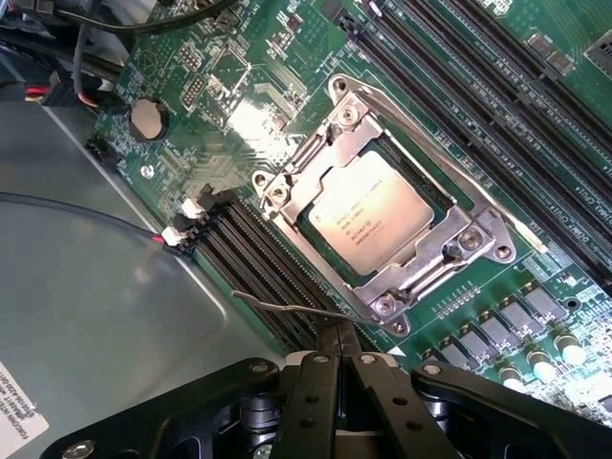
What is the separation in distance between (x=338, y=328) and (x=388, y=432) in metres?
0.074

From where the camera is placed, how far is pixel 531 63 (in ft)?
0.421

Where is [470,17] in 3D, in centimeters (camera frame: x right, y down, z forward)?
(5.9, -7.6, 13.2)

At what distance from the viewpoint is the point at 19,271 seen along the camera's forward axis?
0.468ft

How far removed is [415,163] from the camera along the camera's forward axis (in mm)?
146

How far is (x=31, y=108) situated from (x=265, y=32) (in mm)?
139

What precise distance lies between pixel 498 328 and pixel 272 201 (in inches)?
4.32

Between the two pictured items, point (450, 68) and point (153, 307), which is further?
point (153, 307)

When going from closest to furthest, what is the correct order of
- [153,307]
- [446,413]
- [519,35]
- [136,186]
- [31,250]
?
[446,413], [519,35], [31,250], [153,307], [136,186]

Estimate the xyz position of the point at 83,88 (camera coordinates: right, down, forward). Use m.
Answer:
(-0.106, -0.069, 0.178)

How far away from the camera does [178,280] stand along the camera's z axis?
0.636ft

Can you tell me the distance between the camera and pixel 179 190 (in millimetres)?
201

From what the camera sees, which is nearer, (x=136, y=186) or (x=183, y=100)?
(x=183, y=100)

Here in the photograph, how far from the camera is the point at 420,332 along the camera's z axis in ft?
0.555

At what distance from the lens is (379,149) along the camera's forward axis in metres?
0.151

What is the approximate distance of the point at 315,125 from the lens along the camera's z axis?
16.4cm

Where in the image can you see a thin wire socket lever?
[277, 307]

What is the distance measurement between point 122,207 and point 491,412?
19.2 cm

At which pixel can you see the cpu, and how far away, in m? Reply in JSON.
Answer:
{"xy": [370, 211], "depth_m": 0.156}

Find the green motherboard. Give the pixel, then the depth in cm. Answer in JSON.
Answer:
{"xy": [239, 115], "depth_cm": 17.7}
